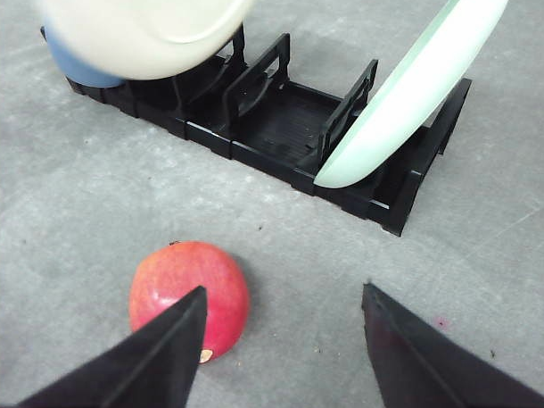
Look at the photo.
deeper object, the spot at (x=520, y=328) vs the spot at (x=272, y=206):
The spot at (x=272, y=206).
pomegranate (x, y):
(x=188, y=269)
